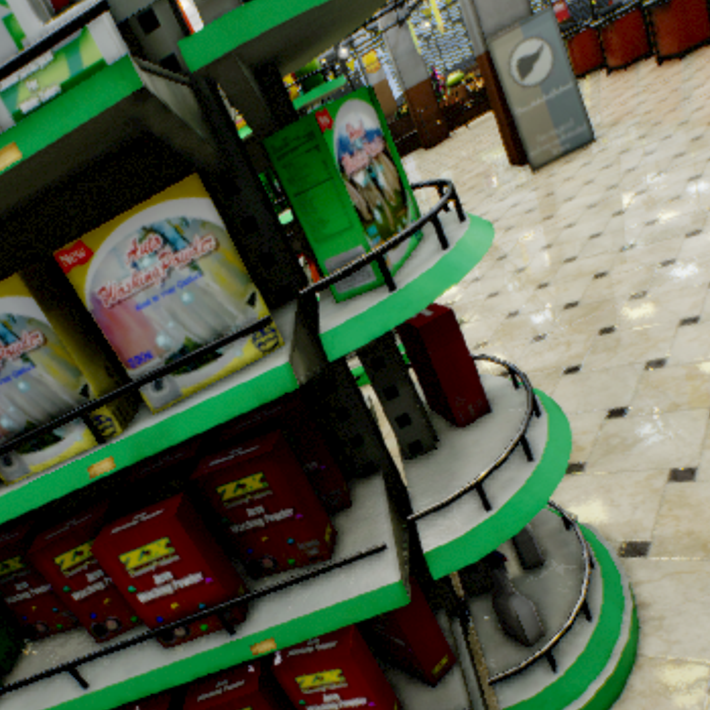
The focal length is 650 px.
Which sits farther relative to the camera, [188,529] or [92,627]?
[92,627]

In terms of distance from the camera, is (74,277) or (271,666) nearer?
(74,277)

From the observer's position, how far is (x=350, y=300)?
157cm

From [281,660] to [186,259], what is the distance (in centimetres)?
114

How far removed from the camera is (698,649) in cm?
186

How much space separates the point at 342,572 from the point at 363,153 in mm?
1010

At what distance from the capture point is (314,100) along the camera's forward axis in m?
4.76

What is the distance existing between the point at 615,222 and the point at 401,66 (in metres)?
14.1

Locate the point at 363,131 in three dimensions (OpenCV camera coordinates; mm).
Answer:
(8, -499, 1638)

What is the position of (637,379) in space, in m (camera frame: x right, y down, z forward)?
(1.39, 0.16, 3.42)

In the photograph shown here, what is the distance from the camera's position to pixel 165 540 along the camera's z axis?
1505 mm

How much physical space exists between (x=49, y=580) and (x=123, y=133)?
118cm

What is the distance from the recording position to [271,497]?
1643mm

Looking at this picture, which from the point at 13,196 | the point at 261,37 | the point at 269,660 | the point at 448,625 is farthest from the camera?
the point at 448,625

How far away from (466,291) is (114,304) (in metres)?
4.87

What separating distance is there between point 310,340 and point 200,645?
87 centimetres

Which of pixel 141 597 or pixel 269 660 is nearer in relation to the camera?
pixel 141 597

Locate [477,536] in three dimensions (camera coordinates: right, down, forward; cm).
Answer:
(29, 45, 157)

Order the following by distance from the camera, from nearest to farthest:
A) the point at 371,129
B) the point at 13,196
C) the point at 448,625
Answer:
the point at 13,196 < the point at 371,129 < the point at 448,625

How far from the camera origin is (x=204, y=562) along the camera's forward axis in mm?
1527

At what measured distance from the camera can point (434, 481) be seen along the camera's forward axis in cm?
186

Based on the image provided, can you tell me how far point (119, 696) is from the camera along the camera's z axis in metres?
1.55

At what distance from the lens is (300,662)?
1706mm
